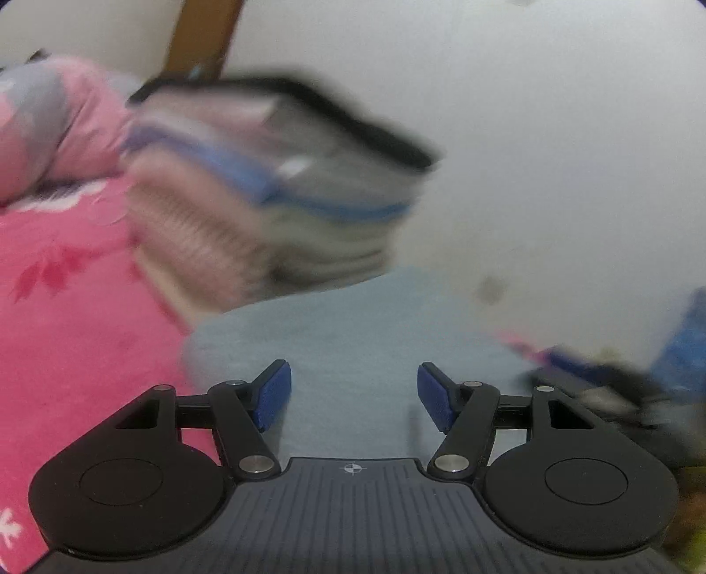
(1) Depth to the surface at x=577, y=333, please.
[a] 40.0 inches [b] 24.7 inches
Solution: [a]
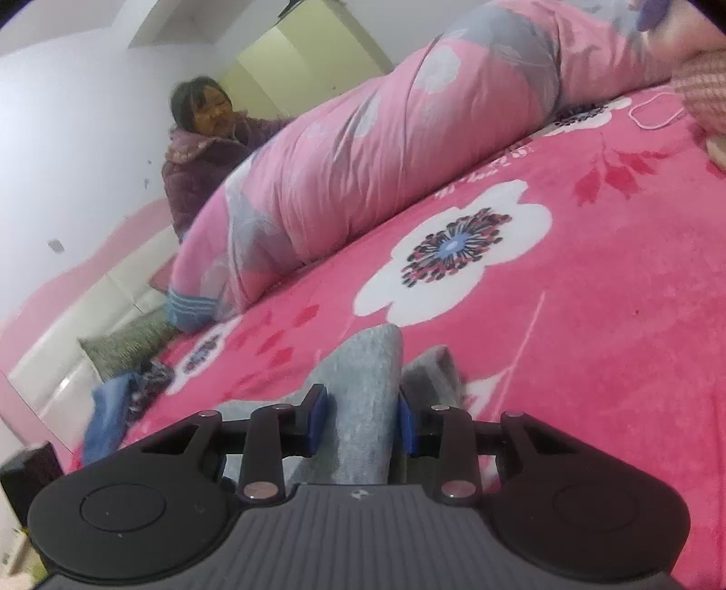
(2) Depth to the surface at x=139, y=314, please.
[a] 97.5 inches [b] 47.0 inches
Solution: [b]
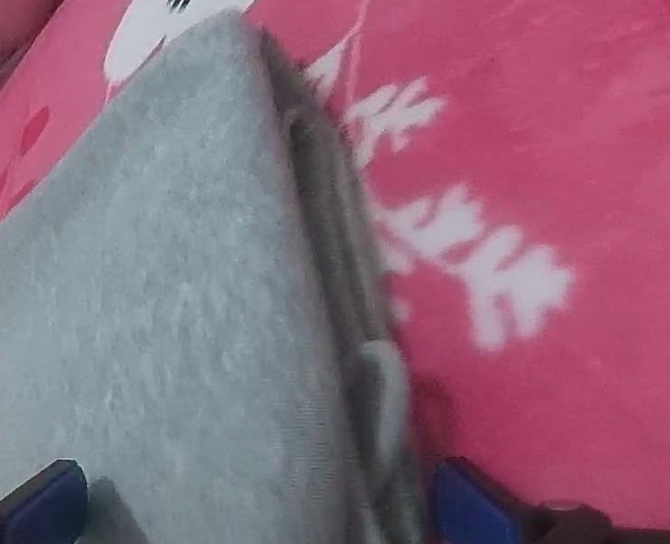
(3) Depth to the surface at x=432, y=205, please.
[a] 11.9 inches [b] 7.6 inches [c] 18.4 inches
Solution: [b]
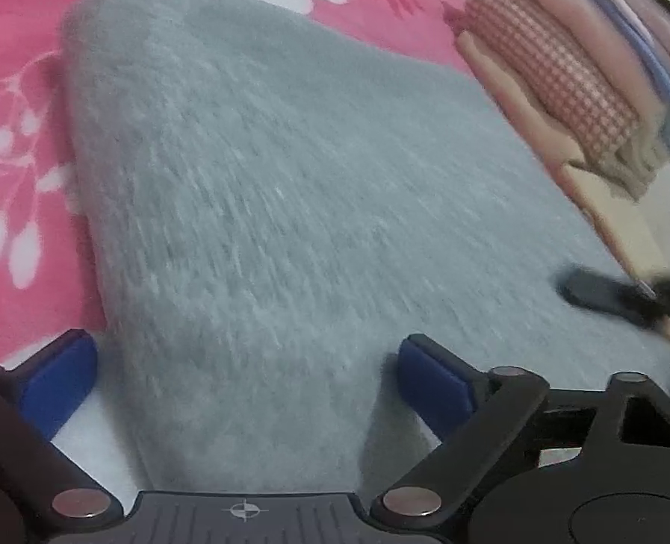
(4) Depth to the surface at x=211, y=222, please.
[a] 5.7 inches [b] 2.6 inches
Solution: [a]
